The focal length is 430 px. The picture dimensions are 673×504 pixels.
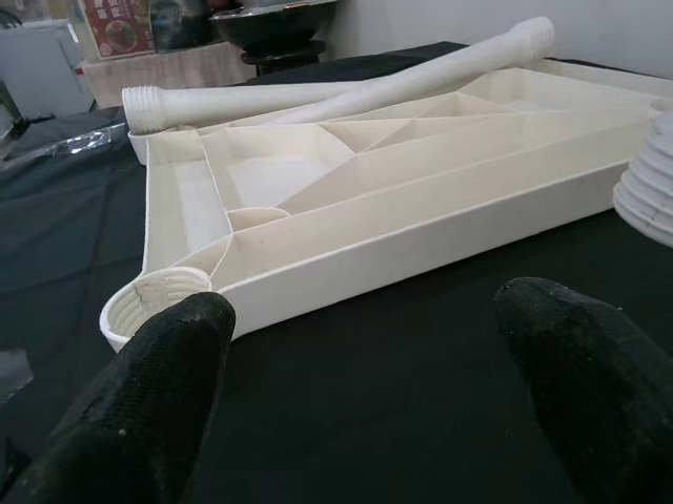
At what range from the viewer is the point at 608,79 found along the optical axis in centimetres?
46.2

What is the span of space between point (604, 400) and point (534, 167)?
28.0cm

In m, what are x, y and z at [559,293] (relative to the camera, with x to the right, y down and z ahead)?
(0.043, 0.008, 0.084)

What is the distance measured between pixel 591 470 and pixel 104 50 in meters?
1.69

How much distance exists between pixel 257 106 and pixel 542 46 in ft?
1.14

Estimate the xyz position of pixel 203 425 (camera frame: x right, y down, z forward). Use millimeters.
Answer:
(-25, 32, 80)

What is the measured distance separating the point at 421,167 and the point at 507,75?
0.807 feet

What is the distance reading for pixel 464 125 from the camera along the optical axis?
1.325ft

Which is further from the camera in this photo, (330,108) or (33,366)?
(330,108)

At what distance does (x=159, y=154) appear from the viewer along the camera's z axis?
465mm

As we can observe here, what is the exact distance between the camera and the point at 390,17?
3.552 feet

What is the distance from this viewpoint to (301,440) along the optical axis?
192mm

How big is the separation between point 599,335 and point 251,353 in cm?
19.4

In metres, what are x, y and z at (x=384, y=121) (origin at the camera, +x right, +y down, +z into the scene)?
(0.044, -0.130, 0.421)

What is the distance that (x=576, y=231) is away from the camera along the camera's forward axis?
0.955 feet

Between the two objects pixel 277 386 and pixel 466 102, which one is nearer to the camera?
pixel 277 386

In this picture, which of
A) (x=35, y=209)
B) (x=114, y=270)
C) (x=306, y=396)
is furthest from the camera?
(x=35, y=209)

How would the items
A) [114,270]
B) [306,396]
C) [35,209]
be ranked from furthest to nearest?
1. [35,209]
2. [114,270]
3. [306,396]

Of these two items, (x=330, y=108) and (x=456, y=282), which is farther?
(x=330, y=108)

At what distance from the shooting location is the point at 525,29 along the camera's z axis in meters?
0.51

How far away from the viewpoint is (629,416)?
0.06m

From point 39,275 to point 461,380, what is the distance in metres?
0.32

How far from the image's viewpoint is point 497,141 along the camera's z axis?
37.9cm
